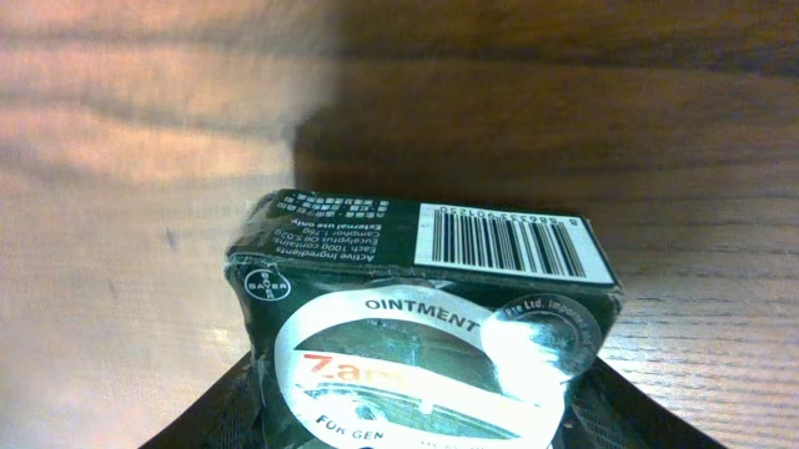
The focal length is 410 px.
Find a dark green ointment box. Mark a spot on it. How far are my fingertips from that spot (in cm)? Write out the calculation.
Where the fingertips would meet: pixel (394, 371), depth ≈ 9.5 cm
Dark green ointment box: pixel (425, 311), depth ≈ 5.9 cm
Forward = object depth - fingertip depth = 5.9 - 9.5 = -3.6 cm
Right of the fingertips ≈ 0.4 cm
Down from the fingertips ≈ -2.2 cm
Straight-line distance = sqrt(forward^2 + right^2 + down^2) = sqrt((-3.6)^2 + 0.4^2 + (-2.2)^2) = 4.2 cm
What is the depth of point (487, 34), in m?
0.07
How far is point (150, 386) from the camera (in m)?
0.16
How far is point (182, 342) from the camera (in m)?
0.14
